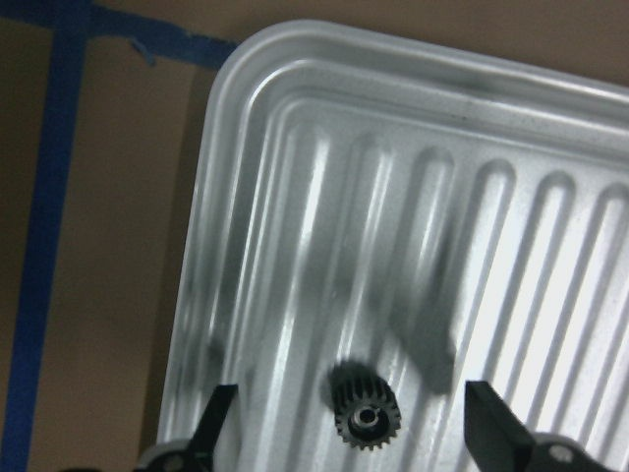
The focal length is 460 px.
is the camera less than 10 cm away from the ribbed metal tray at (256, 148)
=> no
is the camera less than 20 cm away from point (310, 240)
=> yes
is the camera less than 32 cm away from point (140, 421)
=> yes
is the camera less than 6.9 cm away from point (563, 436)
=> no
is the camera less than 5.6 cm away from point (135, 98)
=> no
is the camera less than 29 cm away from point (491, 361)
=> yes
